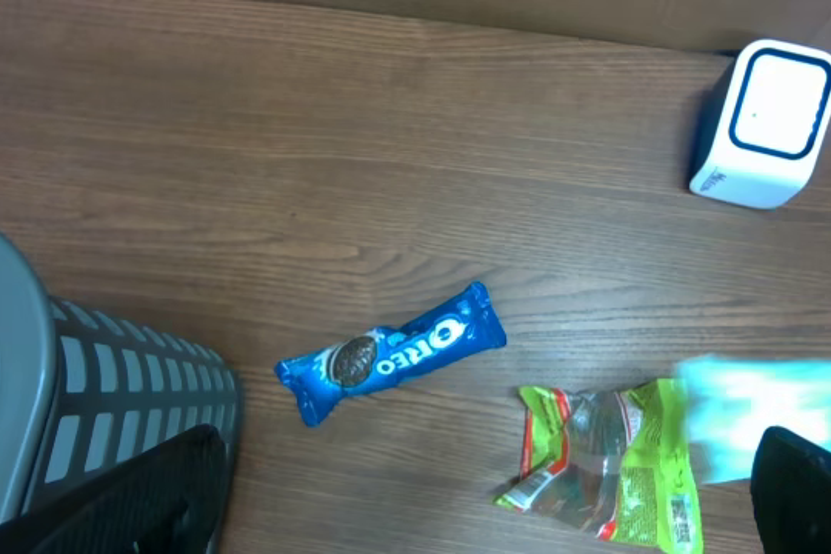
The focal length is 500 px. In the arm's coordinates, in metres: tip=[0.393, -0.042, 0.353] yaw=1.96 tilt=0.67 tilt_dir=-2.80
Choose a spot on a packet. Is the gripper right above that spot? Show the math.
Packet: pixel (385, 356)
Spot straight below the gripper: (467, 402)
Error right in the picture ≈ -0.071 m
Error up in the picture ≈ 0.039 m
Picture right, in the arm's axes = (cos(yaw), sin(yaw)) = (cos(1.96), sin(1.96)) = (-0.379, 0.925)
Picture up, in the arm's axes = (-sin(yaw), cos(yaw)) = (-0.925, -0.379)
Move = error right · picture right + error up · picture up = -0.071 · (-0.379, 0.925) + 0.039 · (-0.925, -0.379) = (-0.009, -0.080) m
Target = tip + move = (0.393, -0.042) + (-0.009, -0.080) = (0.384, -0.122) m
Distance to move = √((-0.009)² + (-0.080)²) = 0.081 m
Lined up (within 0.02 m)? 0.081 ≥ 0.02, so no
